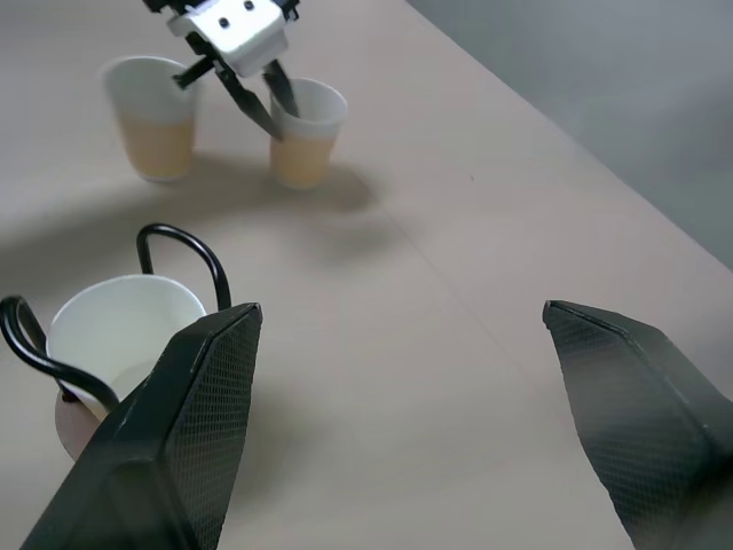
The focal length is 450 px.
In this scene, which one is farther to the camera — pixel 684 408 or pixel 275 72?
pixel 275 72

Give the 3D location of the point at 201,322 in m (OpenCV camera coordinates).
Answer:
(-0.030, 0.009, 0.085)

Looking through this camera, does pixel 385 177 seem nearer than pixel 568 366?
No

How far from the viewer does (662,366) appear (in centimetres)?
6.9

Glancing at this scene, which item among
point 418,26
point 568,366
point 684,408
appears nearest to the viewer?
point 684,408

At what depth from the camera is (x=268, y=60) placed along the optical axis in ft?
0.987

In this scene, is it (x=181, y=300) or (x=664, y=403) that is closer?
(x=664, y=403)

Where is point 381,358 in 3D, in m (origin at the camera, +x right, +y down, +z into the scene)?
(0.017, 0.067, 0.363)

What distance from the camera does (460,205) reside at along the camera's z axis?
0.508m

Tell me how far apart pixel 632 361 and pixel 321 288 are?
1.068 feet

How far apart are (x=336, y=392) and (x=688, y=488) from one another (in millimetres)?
285

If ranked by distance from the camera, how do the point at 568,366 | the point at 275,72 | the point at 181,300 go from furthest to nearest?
the point at 275,72, the point at 181,300, the point at 568,366

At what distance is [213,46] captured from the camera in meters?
0.284

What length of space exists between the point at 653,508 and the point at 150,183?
43.6cm

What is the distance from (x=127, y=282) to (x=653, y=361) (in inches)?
8.69

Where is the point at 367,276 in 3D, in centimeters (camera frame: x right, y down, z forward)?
(0.6, 0.2, 41.0)

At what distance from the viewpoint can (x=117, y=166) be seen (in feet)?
1.364

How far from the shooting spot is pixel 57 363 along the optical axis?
0.565 ft

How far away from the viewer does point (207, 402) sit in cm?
7.1

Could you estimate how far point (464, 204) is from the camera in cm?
51.1

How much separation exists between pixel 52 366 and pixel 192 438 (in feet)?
0.465

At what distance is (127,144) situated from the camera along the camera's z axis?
0.388 meters

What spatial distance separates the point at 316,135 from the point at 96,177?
202mm
